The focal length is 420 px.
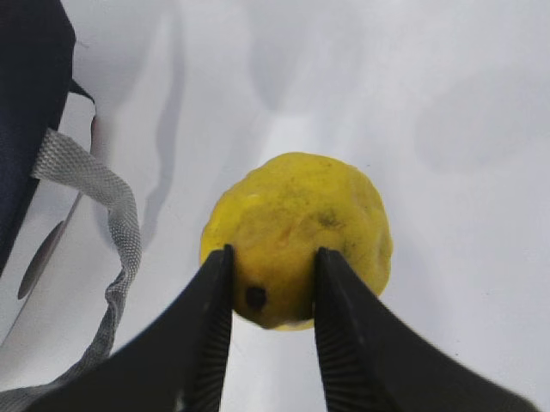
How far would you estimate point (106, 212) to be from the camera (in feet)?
1.069

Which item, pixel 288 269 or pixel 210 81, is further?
pixel 210 81

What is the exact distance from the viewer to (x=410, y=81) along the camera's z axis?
35.4cm

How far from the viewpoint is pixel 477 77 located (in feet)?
1.177

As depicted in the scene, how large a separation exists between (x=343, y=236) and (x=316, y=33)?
263mm

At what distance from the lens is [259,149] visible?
34.1 centimetres

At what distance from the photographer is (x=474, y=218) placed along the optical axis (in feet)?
1.140

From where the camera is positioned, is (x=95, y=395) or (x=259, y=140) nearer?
(x=95, y=395)

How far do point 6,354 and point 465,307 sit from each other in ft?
1.153

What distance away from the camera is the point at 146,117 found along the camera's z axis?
0.336 meters

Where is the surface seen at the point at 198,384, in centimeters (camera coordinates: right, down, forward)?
(-1.3, 3.1, 6.9)

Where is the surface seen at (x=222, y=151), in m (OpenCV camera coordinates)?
(-0.044, -0.031, 0.338)

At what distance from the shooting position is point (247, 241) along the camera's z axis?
0.391 feet

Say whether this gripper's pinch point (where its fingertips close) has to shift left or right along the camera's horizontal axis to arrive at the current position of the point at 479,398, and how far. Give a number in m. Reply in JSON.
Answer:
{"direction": "right", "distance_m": 0.029}

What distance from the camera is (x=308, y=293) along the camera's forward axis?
0.119m

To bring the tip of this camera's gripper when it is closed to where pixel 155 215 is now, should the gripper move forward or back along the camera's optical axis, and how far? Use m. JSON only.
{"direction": "forward", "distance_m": 0.208}

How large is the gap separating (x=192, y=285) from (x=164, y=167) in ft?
0.824

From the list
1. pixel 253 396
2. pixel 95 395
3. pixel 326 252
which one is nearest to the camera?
pixel 95 395

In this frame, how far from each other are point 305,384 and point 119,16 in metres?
0.326

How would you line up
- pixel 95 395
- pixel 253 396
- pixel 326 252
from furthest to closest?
pixel 253 396 > pixel 326 252 > pixel 95 395

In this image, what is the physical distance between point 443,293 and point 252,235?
270 millimetres

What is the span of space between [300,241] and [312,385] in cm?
24.6

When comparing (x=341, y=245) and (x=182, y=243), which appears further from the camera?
(x=182, y=243)

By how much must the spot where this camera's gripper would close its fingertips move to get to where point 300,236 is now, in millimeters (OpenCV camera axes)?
(8, -12, 2)

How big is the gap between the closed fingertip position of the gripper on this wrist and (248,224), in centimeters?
1.7

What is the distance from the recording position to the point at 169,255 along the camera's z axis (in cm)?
32.7

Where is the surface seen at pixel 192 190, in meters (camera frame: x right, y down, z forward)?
(-0.067, 0.001, 0.333)
